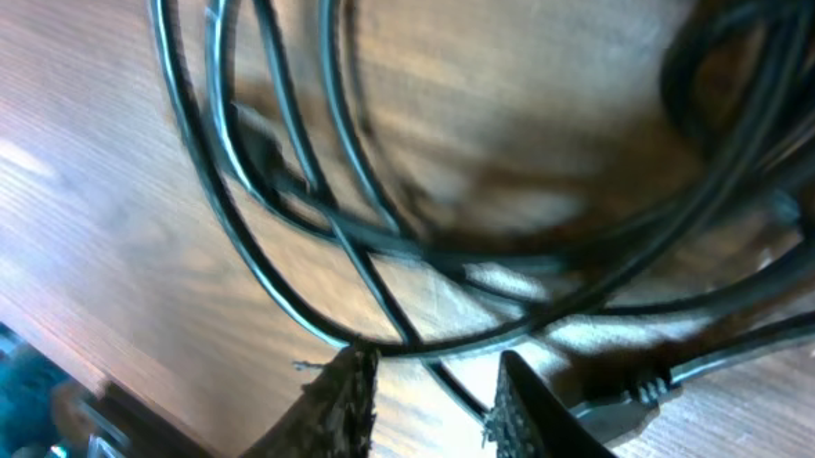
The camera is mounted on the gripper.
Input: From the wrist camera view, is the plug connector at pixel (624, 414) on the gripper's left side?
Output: nope
